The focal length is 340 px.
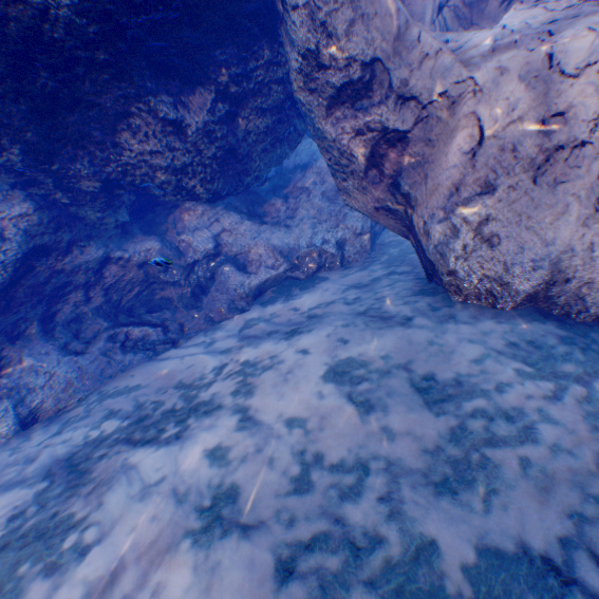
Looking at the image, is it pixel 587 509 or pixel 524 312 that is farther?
pixel 524 312

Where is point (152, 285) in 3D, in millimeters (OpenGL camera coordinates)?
(-2763, 276, -6434)

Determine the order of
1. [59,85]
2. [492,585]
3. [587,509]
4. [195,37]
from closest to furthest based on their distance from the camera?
[492,585], [587,509], [59,85], [195,37]

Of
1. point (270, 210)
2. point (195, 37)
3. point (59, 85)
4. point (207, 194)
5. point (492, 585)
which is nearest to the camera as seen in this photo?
point (492, 585)

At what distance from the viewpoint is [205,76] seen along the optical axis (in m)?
4.40

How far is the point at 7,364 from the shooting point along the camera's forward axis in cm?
489

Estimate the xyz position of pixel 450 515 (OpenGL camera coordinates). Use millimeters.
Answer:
(981, -1390, -2219)

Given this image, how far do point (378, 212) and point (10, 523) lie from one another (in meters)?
5.21

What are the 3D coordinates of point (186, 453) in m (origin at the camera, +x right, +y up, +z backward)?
(-0.96, -1.31, -2.96)

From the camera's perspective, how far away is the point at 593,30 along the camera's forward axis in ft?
9.76

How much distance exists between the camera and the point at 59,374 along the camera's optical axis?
5.02 metres

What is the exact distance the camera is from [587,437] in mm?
2603

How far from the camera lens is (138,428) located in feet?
11.9

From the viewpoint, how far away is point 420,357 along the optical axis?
3.29 metres

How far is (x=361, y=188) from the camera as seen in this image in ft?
15.9

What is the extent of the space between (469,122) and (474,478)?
138 inches

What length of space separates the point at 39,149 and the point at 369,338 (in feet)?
14.4

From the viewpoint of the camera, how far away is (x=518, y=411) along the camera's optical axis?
2.77 meters

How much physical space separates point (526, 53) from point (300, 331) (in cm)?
386

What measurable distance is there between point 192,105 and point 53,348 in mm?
4137

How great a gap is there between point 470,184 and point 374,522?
3385mm

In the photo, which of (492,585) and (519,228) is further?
(519,228)

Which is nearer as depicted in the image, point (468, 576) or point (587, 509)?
point (468, 576)
